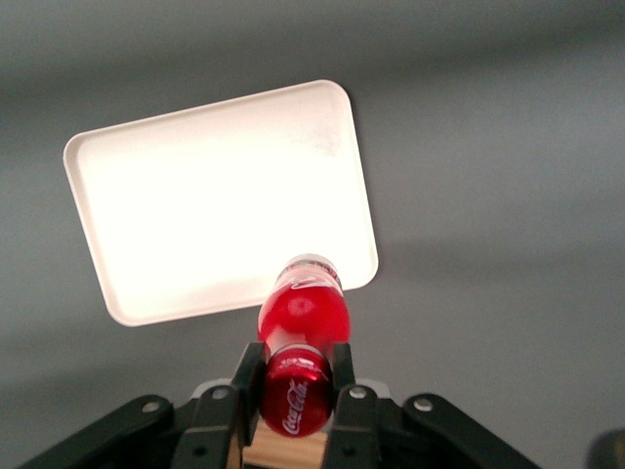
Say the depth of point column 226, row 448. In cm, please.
around 8.8 centimetres

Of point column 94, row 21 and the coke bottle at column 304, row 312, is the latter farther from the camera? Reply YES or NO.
NO

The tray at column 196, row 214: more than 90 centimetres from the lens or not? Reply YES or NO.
NO

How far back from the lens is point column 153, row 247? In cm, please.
around 50.4 centimetres

